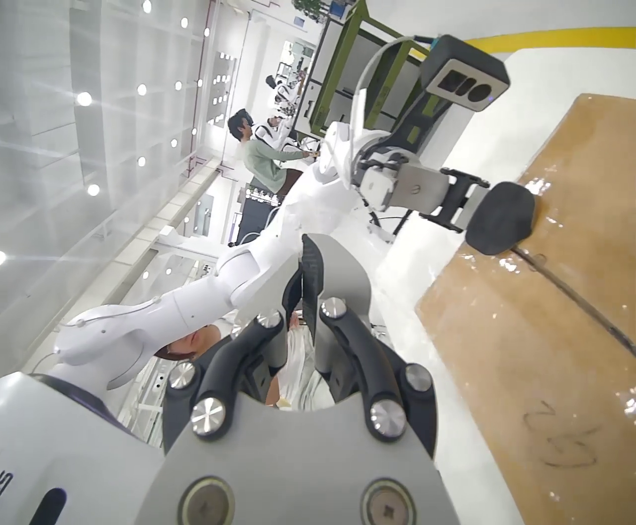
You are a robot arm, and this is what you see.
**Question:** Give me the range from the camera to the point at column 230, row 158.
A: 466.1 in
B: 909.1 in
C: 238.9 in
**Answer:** C

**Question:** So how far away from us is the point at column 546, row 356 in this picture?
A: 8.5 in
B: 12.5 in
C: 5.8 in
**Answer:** C

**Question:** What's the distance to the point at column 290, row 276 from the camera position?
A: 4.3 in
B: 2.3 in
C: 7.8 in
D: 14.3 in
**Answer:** A

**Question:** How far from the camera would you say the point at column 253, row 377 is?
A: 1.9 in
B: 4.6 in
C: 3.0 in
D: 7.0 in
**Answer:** C

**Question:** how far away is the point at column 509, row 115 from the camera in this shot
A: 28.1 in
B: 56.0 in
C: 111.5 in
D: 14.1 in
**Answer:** D

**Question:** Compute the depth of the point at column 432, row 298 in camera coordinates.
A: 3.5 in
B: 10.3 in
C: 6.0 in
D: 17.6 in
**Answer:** B

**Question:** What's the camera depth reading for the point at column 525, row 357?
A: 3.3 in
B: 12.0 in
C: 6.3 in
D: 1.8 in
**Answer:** C

